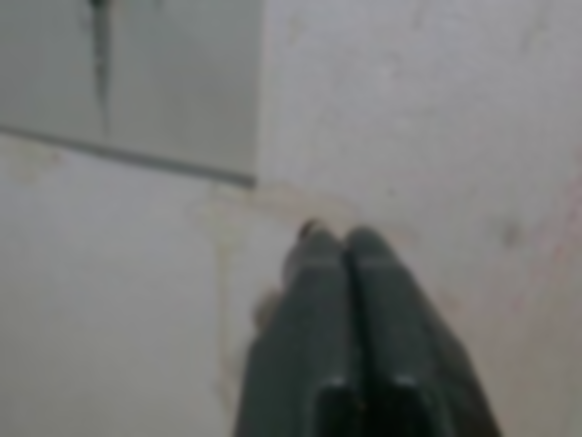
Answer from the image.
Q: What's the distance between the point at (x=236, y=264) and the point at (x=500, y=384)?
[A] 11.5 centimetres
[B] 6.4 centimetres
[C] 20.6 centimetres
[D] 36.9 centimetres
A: C
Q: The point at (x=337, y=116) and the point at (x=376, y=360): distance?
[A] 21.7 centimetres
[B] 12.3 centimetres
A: A
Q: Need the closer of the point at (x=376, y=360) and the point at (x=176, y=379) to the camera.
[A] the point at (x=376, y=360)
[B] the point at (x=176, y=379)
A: A
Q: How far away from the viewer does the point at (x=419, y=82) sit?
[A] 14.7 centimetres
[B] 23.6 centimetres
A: B
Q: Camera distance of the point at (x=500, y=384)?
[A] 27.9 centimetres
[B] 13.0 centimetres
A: A
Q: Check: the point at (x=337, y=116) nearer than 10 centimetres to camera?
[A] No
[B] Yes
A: A
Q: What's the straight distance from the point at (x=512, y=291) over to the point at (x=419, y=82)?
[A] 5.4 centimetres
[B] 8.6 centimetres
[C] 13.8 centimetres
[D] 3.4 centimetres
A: C
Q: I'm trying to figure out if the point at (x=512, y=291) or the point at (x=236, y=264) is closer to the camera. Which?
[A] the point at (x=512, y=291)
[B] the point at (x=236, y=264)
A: A
